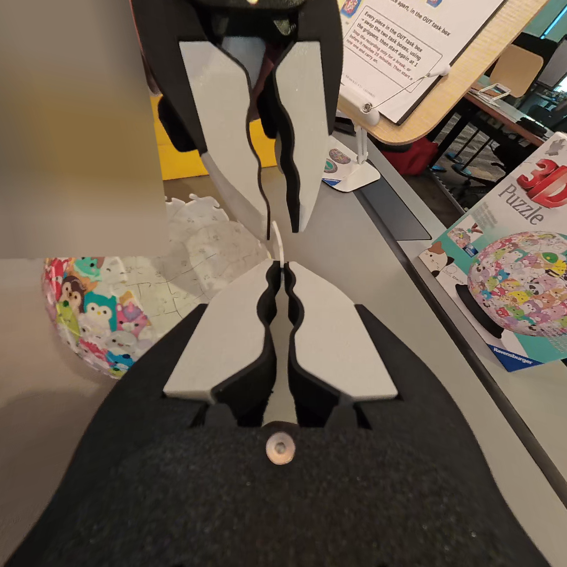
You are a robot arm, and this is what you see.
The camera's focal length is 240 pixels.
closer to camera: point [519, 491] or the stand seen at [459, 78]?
Point [519, 491] and the stand seen at [459, 78] differ in depth, and the closer of them is point [519, 491].
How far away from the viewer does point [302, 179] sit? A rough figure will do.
Point [302, 179] lies at roughly 13 centimeters from the camera.
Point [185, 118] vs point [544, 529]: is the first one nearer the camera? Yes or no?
Yes.
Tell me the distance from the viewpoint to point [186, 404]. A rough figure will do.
The distance from the camera to point [186, 404] comes out to 6 centimeters.
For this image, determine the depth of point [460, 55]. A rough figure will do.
From where the picture was taken, point [460, 55] is about 28 centimeters away.
